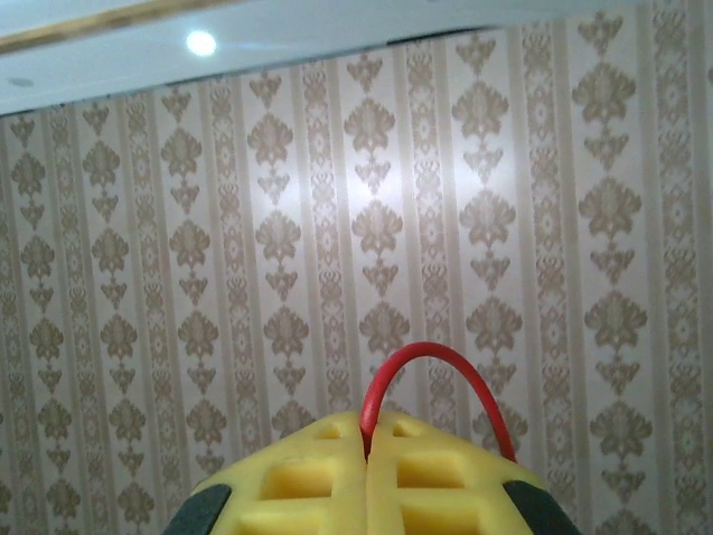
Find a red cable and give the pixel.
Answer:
[433,349]

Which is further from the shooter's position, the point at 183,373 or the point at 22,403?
the point at 22,403

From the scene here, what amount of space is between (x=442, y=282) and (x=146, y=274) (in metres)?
0.445

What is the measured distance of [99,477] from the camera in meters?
0.708

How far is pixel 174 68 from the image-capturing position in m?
2.784

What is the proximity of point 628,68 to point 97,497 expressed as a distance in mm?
979

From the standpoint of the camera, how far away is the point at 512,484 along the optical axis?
6.3 cm

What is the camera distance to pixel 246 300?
2.068 feet

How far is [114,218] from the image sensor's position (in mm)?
673

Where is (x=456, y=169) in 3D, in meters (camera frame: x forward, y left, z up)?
(0.551, -0.126, 0.124)

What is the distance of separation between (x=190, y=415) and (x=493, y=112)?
1.987 ft

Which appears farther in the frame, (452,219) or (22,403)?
(22,403)

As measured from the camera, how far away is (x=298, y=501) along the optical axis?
0.199 feet

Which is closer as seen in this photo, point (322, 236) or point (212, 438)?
point (322, 236)

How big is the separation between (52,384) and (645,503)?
0.880 meters

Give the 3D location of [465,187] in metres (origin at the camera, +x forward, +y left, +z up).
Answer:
(0.550, -0.137, 0.101)

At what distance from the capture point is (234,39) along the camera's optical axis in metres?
2.527

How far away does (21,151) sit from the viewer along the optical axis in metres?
0.702
